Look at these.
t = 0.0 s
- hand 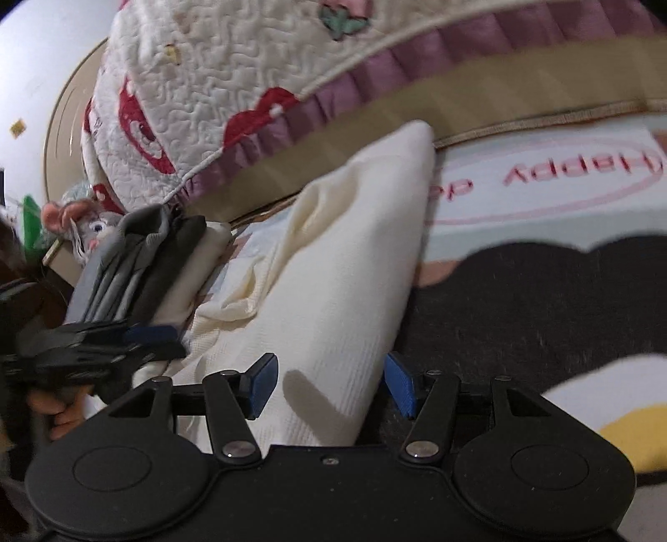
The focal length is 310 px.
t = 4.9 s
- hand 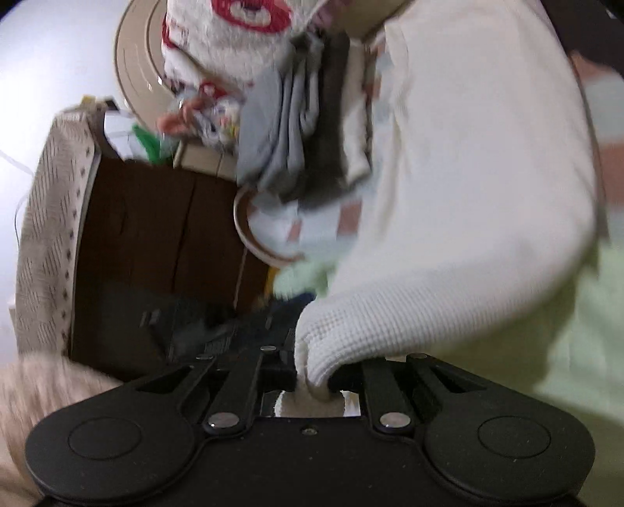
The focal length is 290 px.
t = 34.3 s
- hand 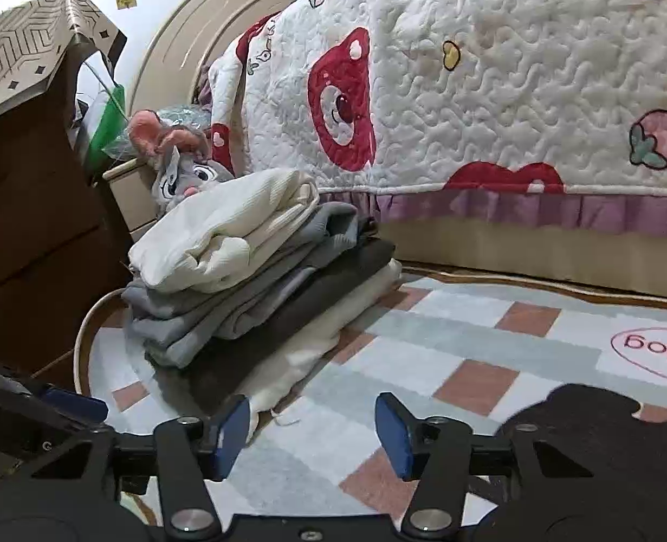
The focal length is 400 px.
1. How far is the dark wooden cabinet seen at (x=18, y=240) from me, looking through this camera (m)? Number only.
0.574
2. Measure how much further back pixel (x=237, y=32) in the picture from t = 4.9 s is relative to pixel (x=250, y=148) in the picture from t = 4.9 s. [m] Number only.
0.088
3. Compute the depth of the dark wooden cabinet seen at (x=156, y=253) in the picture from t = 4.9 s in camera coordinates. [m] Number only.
0.740
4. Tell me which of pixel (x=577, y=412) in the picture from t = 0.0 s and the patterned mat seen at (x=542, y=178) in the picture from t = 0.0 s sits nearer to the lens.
pixel (x=577, y=412) in the picture from t = 0.0 s
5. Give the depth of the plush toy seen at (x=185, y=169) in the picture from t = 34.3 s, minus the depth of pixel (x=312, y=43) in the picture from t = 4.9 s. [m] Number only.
0.412
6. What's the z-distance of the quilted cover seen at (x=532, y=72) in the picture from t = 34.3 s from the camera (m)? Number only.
0.407
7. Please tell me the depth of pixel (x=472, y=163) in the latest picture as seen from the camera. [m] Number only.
0.530
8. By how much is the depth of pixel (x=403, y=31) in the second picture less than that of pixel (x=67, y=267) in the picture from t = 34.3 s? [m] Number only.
0.343
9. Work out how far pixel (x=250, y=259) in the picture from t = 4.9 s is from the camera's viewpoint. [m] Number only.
0.840
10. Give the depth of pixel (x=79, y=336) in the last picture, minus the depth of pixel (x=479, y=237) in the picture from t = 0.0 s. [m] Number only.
0.373
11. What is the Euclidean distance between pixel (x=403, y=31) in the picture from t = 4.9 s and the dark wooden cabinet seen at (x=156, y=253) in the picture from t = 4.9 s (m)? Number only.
0.775
